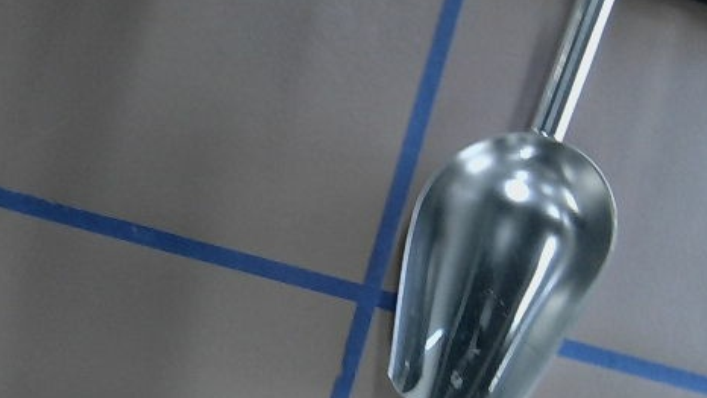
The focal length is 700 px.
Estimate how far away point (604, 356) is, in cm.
37.9
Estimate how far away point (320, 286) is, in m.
0.367
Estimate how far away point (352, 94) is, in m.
0.367
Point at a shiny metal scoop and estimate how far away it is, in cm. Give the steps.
Pixel: (505, 275)
Edges: (469, 146), (616, 222)
Span in the image = sqrt((616 - 469)^2 + (222 - 146)^2) = 165 px
Physical span: about 7.8 cm
Depth = focal length * physical span / span in the image = 700 * 7.8 / 165 = 33.1 cm
